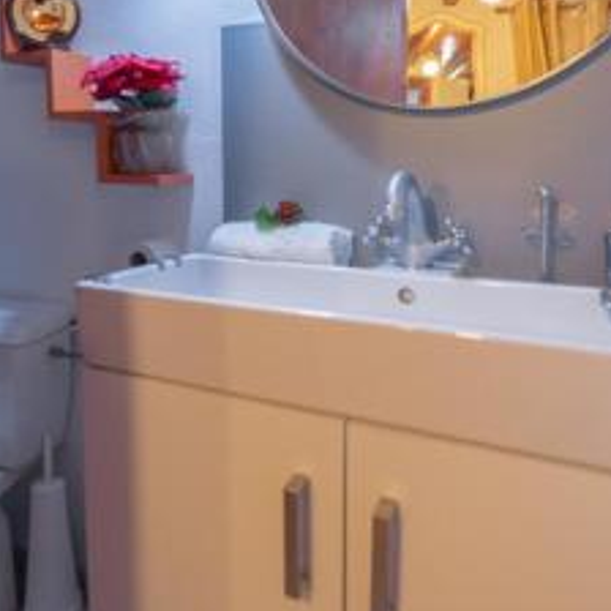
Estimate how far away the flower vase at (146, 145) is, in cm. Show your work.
Edge pixels: (114, 140), (186, 140)
Real size ≈ 14.8 cm
Size in the image = 186 - 114 = 72 px
Focal length ≈ 620 px
Distance = focal length · real size / size in the image = 620 · 14.8 / 72 = 127.4 cm
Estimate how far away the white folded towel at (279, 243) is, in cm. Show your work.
Edge pixels: (208, 235), (353, 246)
Real size ≈ 26.7 cm
Size in the image = √((353 - 208)² + (246 - 235)²) = 145 px
Distance = focal length · real size / size in the image = 620 · 26.7 / 145 = 114.2 cm
